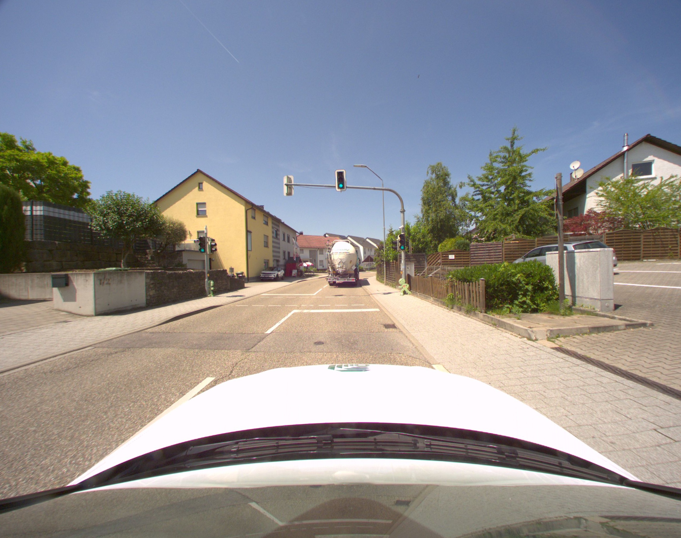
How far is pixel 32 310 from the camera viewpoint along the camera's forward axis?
735 centimetres

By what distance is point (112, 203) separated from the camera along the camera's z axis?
37.7 ft

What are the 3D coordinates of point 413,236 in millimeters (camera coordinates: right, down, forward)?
(4622, -2105, 17265)

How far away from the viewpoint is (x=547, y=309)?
19.8 ft

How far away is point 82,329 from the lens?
617 cm

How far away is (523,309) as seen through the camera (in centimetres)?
635

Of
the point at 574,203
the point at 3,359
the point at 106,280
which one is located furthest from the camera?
the point at 574,203

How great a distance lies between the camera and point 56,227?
11.5 meters

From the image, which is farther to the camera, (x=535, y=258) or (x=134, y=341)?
(x=535, y=258)

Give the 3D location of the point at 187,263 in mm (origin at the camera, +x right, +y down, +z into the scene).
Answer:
(-12222, -304, 19734)

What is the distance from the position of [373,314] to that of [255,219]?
22517 millimetres

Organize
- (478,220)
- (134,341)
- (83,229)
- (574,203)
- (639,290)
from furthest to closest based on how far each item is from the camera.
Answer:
(478,220), (574,203), (83,229), (639,290), (134,341)

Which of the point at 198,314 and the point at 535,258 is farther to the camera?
the point at 198,314

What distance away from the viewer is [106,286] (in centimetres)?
791

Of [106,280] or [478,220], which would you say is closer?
[106,280]

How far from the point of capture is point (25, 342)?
5.15 meters

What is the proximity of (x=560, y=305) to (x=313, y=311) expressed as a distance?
22.8 feet

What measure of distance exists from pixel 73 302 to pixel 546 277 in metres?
13.3

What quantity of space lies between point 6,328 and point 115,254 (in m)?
9.37

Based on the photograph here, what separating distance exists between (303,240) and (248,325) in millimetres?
58016

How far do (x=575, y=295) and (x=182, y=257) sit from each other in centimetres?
2193

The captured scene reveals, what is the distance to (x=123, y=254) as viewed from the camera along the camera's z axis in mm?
12260

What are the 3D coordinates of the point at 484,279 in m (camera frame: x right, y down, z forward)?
(3.59, 0.31, 6.56)
